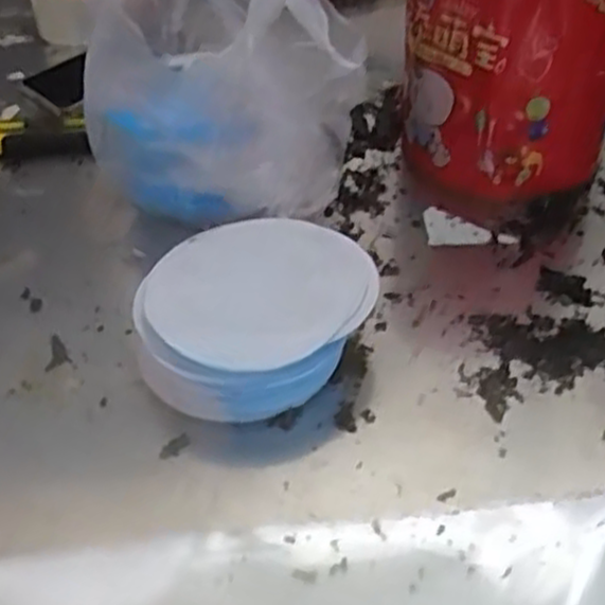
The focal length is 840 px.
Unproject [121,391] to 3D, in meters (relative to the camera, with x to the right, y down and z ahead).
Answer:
(-0.107, 0.053, 0.504)

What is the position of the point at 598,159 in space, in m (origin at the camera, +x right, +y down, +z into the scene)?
(0.231, -0.112, 0.653)

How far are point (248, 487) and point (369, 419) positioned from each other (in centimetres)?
8.1

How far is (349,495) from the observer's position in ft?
1.482

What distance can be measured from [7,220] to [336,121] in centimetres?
25.8

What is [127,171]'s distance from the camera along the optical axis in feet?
1.934

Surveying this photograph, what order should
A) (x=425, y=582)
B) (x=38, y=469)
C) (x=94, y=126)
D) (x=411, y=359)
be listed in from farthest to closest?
1. (x=94, y=126)
2. (x=411, y=359)
3. (x=38, y=469)
4. (x=425, y=582)

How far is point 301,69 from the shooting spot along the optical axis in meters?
0.512

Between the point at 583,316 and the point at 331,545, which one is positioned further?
the point at 583,316

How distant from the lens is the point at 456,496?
451 millimetres

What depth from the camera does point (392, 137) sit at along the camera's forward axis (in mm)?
688

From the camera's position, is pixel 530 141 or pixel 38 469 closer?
pixel 38 469

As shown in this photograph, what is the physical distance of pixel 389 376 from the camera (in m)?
0.517

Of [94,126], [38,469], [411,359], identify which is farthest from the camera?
[94,126]

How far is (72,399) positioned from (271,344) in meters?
0.127

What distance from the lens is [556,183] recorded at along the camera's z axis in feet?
2.075

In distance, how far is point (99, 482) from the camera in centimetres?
46.2

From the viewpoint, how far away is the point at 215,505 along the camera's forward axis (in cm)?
44.7

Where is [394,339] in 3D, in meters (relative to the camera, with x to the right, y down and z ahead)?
(0.059, 0.023, 0.538)

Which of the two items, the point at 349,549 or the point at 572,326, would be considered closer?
the point at 349,549

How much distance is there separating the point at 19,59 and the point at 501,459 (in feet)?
2.046

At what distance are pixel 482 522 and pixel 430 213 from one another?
257 mm

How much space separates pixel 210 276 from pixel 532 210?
0.257 meters
